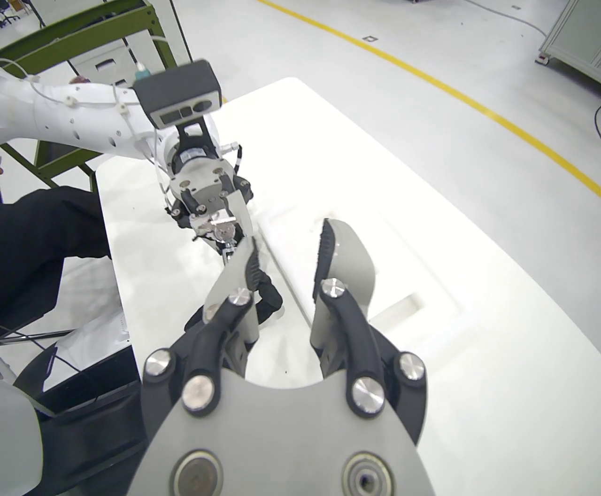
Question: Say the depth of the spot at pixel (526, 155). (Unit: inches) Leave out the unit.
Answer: 49.3

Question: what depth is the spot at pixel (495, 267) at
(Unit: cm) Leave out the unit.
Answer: 34.8

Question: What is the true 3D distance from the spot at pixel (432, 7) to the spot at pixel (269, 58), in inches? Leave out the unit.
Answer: 89.5

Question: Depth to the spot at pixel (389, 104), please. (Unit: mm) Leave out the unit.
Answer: 1574

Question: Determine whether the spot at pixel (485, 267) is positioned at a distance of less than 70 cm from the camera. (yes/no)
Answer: Yes.

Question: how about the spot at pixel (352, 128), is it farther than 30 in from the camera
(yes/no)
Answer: No.

